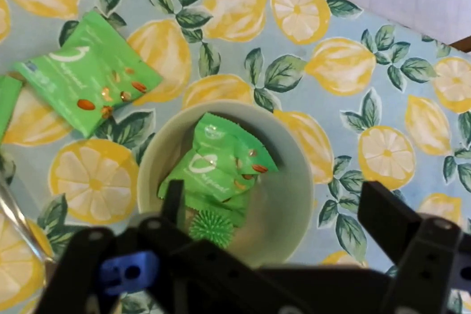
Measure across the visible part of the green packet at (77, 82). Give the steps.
True size: about 9.3 cm
Opposite edges: (51, 107), (124, 39)
Apparent size = sqrt((124 - 51)^2 + (107 - 39)^2) = 100 px
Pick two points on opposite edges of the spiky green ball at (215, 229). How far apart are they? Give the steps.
True size: about 3.7 cm
Opposite edges: (192, 221), (232, 235)
Apparent size = sqrt((232 - 192)^2 + (235 - 221)^2) = 42 px
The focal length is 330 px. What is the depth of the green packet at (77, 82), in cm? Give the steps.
Distance = focal length * true size / apparent size = 330 * 9.3 / 100 = 30.7 cm
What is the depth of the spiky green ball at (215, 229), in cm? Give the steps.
Distance = focal length * true size / apparent size = 330 * 3.7 / 42 = 29.1 cm
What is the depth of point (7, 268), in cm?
26.8
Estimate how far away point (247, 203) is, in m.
0.313
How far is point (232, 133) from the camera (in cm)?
28.8
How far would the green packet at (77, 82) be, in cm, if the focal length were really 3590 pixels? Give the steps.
Distance = focal length * true size / apparent size = 3590 * 9.3 / 100 = 333.9 cm
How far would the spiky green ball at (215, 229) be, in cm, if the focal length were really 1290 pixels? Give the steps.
Distance = focal length * true size / apparent size = 1290 * 3.7 / 42 = 113.6 cm
